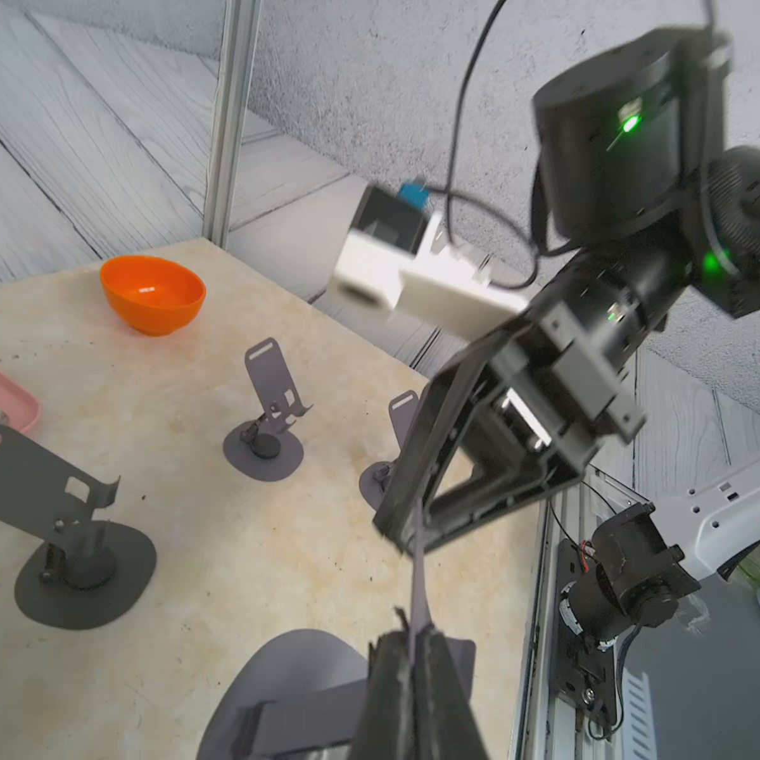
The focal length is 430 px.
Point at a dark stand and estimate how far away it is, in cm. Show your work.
Location: (85, 576)
Opposite edges: (4, 425), (110, 621)
Size in pixels = sqrt((110 - 4)^2 + (621 - 425)^2) = 223 px
Real size ≈ 14.9 cm
Depth = focal length * real size / size in pixels = 430 * 14.9 / 223 = 28.7 cm
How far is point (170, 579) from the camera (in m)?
0.346
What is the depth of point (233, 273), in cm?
70.8
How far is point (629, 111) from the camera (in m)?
0.155
